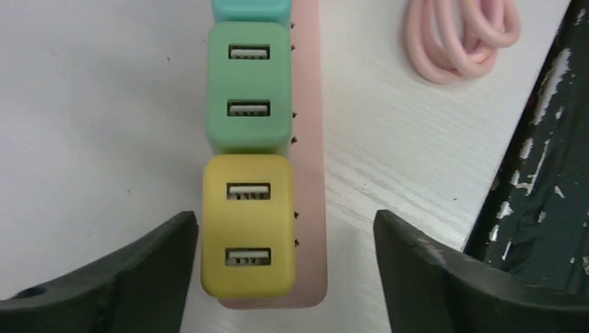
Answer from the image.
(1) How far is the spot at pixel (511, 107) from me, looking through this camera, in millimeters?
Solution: Approximately 190 mm.
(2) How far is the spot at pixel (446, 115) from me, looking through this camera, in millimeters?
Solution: Approximately 189 mm.
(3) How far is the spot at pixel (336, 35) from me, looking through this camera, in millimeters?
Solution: Approximately 197 mm.
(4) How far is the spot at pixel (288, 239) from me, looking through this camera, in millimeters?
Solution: Approximately 104 mm.
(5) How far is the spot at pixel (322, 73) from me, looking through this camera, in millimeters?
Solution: Approximately 192 mm.
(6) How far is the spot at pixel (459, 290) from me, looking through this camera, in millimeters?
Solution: Approximately 76 mm.
